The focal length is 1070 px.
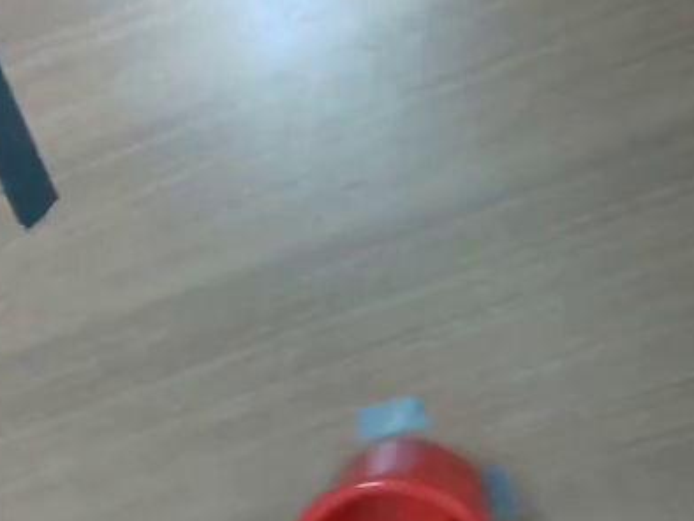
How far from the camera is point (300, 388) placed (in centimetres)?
51.2

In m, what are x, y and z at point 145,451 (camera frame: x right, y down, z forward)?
(-0.099, 0.094, 0.531)

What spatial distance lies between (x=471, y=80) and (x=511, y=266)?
0.084 m

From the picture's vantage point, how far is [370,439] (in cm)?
51.2

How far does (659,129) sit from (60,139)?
0.878 ft

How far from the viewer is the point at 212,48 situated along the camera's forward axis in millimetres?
485

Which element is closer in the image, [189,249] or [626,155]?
[626,155]

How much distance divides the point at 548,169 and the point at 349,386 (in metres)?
0.137

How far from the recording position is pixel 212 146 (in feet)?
1.622

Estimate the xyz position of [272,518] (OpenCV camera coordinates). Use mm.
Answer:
(-37, 128, 528)

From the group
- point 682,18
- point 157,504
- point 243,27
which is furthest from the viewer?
point 157,504

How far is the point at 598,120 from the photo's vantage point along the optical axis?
465 mm

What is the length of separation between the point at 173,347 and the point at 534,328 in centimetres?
17.2

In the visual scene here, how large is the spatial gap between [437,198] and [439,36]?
0.070 meters

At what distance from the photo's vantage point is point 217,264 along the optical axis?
0.505 m

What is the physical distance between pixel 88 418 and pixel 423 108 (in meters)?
0.223

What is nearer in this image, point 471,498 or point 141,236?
point 471,498

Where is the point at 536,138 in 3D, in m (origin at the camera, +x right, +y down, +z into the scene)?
(0.083, -0.053, 0.471)

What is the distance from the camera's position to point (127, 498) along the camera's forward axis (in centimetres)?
53.8

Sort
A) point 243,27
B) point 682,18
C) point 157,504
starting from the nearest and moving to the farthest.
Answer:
point 682,18
point 243,27
point 157,504

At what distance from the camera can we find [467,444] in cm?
50.5

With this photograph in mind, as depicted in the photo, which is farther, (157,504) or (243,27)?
(157,504)

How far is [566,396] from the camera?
1.616 feet
